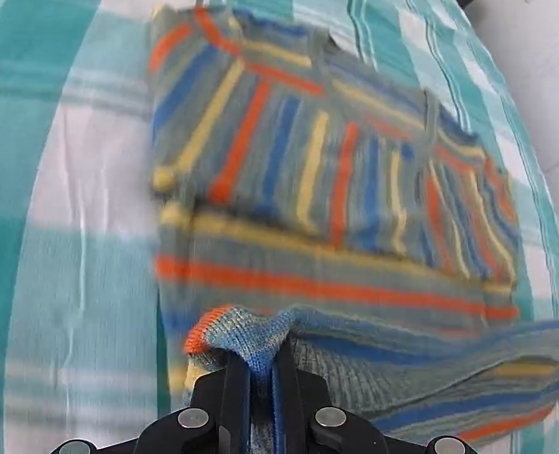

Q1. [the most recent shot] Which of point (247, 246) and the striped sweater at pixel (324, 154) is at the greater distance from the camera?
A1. the striped sweater at pixel (324, 154)

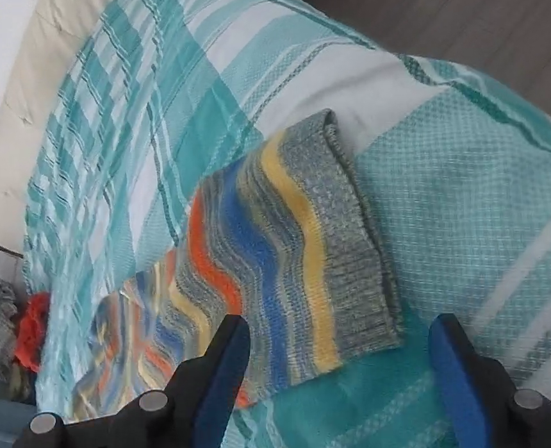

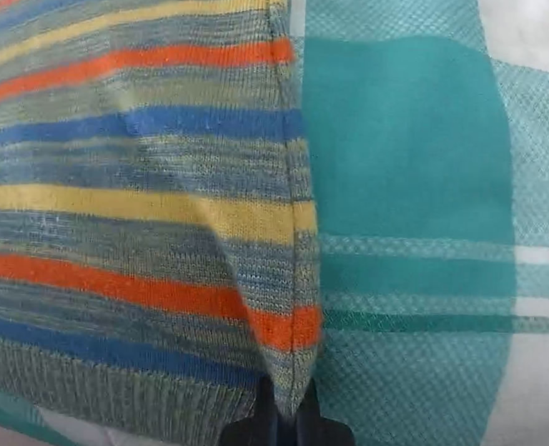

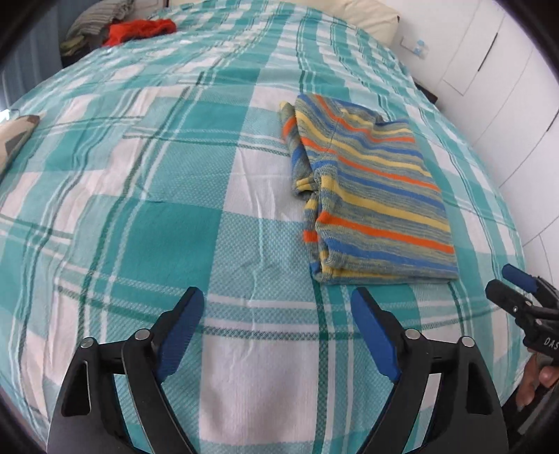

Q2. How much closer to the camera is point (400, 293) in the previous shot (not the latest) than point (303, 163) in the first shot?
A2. 6.8 inches

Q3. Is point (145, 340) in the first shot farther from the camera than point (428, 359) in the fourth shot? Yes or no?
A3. yes

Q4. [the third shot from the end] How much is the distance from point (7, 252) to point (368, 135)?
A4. roughly 94.1 inches

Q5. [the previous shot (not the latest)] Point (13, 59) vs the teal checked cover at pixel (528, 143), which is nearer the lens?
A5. the teal checked cover at pixel (528, 143)

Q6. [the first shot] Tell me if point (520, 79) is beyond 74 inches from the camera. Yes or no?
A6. no

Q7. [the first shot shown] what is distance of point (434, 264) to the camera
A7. roughly 11.8 inches

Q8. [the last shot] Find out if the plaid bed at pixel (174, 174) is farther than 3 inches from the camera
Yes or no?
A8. yes

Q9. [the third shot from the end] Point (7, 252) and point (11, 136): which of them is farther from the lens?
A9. point (7, 252)

